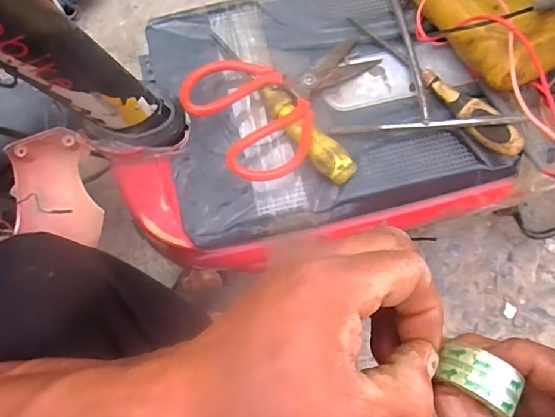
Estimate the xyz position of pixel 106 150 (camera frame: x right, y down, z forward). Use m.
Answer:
(-0.157, -0.053, 0.418)

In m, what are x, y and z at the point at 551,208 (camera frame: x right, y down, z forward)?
(0.488, -0.001, 0.809)

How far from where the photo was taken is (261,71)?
0.44 metres

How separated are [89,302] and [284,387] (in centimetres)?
22.4

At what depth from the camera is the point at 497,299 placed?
768 mm

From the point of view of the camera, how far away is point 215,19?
47.5 centimetres

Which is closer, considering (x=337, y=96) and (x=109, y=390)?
(x=109, y=390)

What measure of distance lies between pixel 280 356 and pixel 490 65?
35.0 centimetres

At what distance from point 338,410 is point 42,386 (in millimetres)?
142

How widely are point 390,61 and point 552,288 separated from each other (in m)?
0.56

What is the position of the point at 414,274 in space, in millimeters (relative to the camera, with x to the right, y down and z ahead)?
(59, 28, 195)

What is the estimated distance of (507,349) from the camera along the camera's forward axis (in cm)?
20.1

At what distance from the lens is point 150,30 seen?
0.48 meters

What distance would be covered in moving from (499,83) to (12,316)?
16.89 inches

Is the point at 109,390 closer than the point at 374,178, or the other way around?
the point at 109,390

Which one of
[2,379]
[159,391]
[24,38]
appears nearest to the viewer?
[159,391]

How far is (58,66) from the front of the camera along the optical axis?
308mm

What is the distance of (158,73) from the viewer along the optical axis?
18.55 inches

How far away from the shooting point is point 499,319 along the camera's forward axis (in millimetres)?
760

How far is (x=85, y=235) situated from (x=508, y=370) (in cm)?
37.6

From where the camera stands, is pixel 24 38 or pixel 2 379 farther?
pixel 24 38

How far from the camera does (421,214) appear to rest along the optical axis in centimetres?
46.8

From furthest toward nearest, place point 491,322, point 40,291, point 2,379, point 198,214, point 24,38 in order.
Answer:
point 491,322
point 198,214
point 40,291
point 24,38
point 2,379
